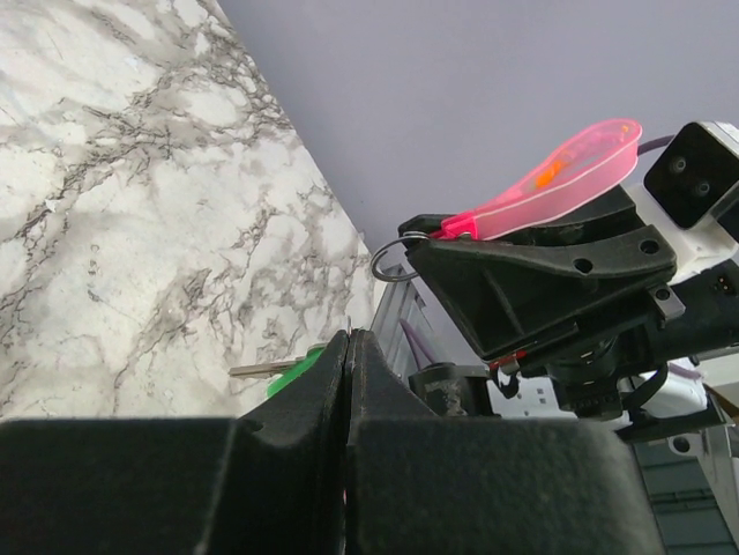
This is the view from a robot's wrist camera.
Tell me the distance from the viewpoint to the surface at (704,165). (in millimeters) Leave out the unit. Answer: 213
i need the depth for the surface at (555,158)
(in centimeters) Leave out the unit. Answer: 18.9
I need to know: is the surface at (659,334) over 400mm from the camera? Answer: no
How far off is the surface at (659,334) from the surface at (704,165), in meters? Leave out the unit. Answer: 0.103
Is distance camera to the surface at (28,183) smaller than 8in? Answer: no
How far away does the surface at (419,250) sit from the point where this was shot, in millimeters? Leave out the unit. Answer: 178
